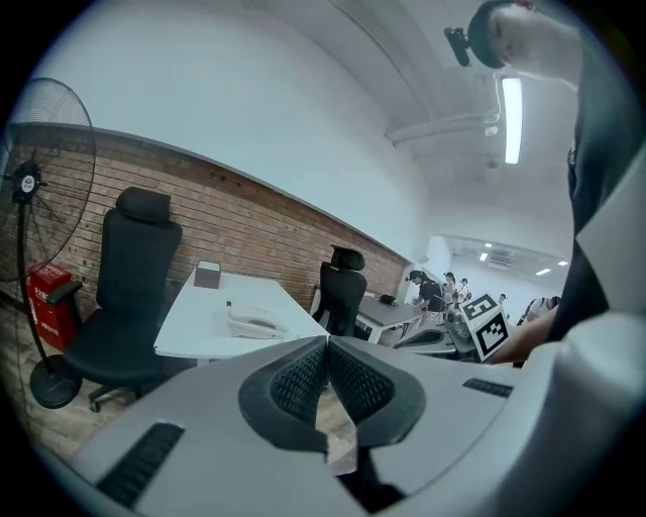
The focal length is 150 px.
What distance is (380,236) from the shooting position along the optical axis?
185.1cm

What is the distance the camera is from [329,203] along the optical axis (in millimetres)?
1287

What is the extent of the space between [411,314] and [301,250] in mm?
1286

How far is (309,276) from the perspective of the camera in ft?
4.800

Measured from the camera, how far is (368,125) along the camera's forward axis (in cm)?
139.6

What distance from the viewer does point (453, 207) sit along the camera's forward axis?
249.8 cm

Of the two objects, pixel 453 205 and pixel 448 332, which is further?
pixel 453 205

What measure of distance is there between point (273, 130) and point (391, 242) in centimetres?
189.4

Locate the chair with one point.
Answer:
[125,293]

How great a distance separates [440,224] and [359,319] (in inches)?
114.46

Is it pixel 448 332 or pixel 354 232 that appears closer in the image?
pixel 448 332

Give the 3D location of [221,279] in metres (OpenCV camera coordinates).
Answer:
(-0.636, 0.128, 0.832)

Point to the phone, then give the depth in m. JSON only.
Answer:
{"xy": [254, 323], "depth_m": 0.431}

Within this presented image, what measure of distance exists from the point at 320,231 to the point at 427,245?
2.447 metres

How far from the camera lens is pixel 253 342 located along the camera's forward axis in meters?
0.418

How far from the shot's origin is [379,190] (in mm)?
1678

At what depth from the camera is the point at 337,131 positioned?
117.7cm

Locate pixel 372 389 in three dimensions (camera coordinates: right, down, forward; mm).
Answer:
(25, 69, 63)

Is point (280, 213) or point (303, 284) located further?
point (303, 284)
